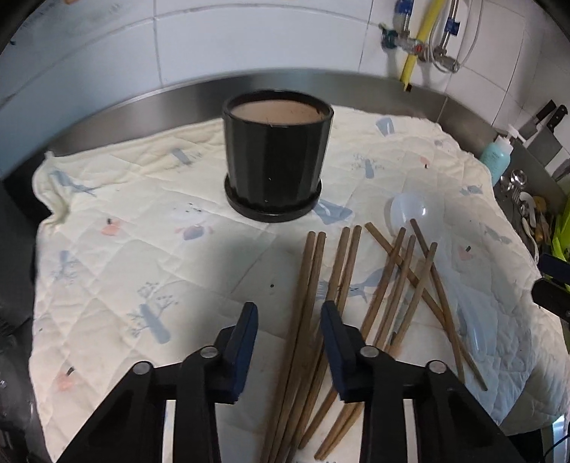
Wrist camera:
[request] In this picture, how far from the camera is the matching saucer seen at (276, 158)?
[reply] 18.9 centimetres
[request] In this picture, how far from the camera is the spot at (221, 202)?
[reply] 25.8 centimetres
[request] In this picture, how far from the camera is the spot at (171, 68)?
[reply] 22.8 centimetres
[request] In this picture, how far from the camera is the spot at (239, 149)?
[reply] 19.2 centimetres
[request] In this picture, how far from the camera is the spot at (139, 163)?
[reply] 27.3 centimetres
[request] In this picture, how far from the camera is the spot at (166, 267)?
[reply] 20.2 centimetres
